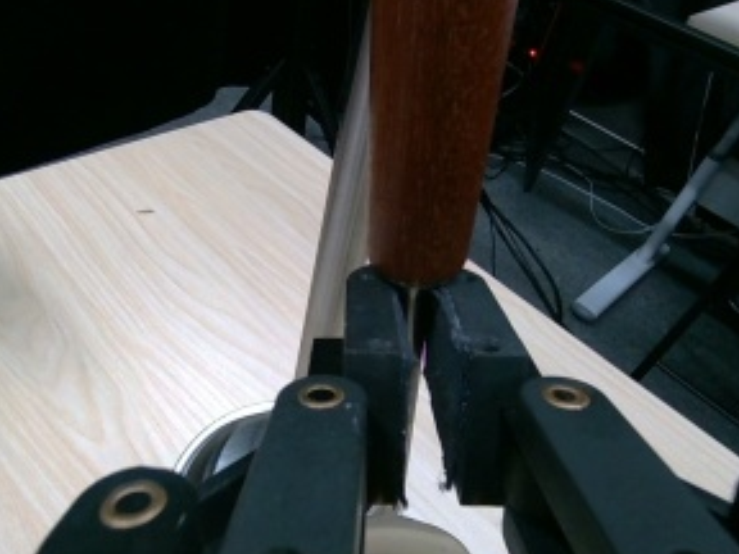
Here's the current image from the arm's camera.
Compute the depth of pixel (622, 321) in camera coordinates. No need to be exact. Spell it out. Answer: One hundred ninety-nine centimetres.
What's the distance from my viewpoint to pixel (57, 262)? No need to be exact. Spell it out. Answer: Forty-seven centimetres.
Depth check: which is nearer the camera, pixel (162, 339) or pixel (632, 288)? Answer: Pixel (162, 339).
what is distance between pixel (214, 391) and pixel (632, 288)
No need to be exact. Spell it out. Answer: Two hundred four centimetres.
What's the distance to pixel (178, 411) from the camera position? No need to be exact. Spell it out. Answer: Forty-one centimetres.
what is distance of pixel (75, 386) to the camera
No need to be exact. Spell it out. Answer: Thirty-nine centimetres.
